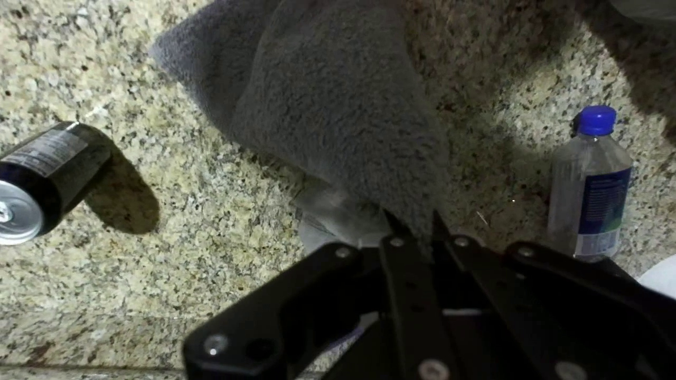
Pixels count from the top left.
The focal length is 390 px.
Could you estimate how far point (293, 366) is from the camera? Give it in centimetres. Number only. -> 9.5
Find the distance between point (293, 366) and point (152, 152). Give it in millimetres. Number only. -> 361
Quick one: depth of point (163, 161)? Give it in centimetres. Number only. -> 40.1
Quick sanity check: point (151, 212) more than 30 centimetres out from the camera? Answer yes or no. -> Yes.
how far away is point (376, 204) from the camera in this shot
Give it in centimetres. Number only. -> 15.2
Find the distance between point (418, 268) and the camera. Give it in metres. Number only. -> 0.107
